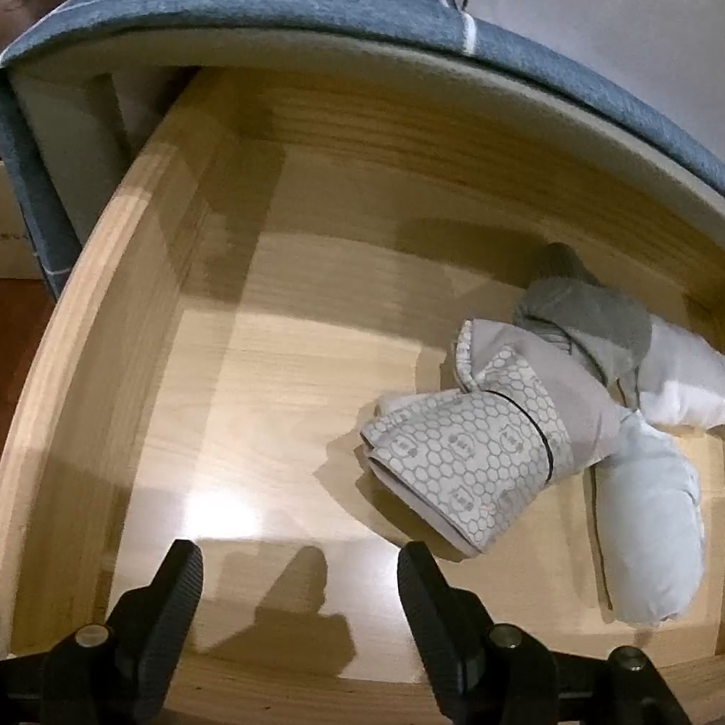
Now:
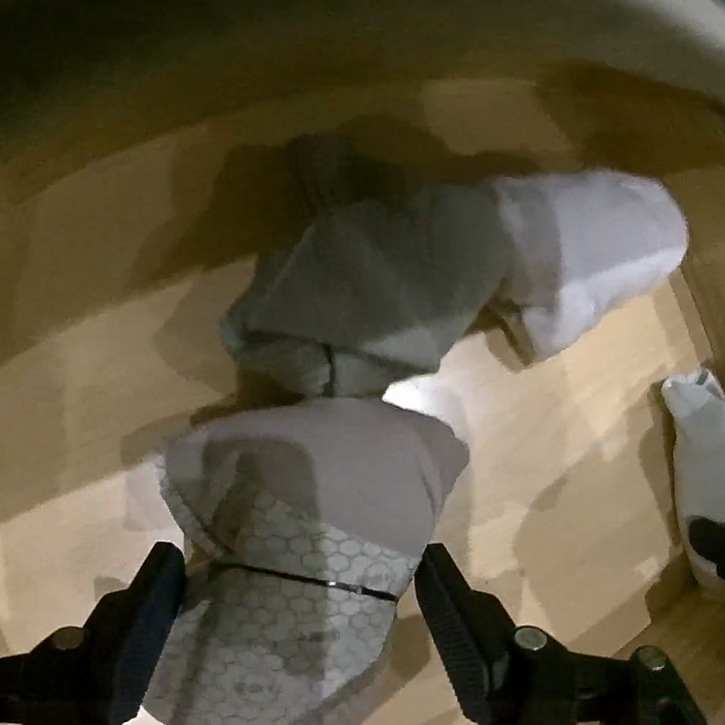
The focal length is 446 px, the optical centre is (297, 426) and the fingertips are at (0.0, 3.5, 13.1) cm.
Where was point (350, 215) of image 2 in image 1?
[590, 288]
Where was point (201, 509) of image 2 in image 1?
[477, 358]
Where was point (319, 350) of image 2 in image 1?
[564, 337]
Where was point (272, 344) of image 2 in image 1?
[539, 324]
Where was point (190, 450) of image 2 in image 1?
[491, 327]
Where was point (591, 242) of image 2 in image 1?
[689, 364]
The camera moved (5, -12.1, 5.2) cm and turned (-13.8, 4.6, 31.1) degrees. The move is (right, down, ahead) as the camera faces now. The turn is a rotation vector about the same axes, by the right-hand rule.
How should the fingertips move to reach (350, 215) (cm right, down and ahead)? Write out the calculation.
Match in image 1: (590, 288)
Lens distortion: too large to triangulate
Estimated depth ≈ 11.9 cm
Right of the camera ≈ 1.5 cm
Down from the camera ≈ -6.2 cm
From the fingertips = (right, down, depth) - fingertips = (1.5, -6.2, 11.9) - (0.0, 3.5, 13.1) = (1.5, -9.7, -1.2) cm
Is that point where the fingertips would close? no
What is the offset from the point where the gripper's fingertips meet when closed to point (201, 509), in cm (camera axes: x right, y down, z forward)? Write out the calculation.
Match in image 1: (477, 358)
Lens distortion: small
Without the rotation = (477, 358) rotated by (13.8, -4.6, -31.1) degrees = (359, 168)
Parallax in y = 168 - 509 = -341 px
Pixels from centre = 168 - 426 = -258 px
Depth = (focal length * move down - pixels from centre * move ahead) / parallax = (446 * (-12.1) - (-258) * 5.2) / (-341) = (-5396.6 - (-1341.6)) / (-341) = -4055 / (-341) = 11.9 cm
Right of the camera = (x - centre x) * depth / focal length = (201 - 297) * 11.9 / 446 = -2.6 cm
Down from the camera = (y - centre y) * depth / focal length = (509 - 426) * 11.9 / 446 = 2.2 cm
From the fingertips = (right, down, depth) - fingertips = (-2.6, 2.2, 11.9) - (0.0, 3.5, 13.1) = (-2.6, -1.3, -1.2) cm
Is that point where the fingertips would close? maybe
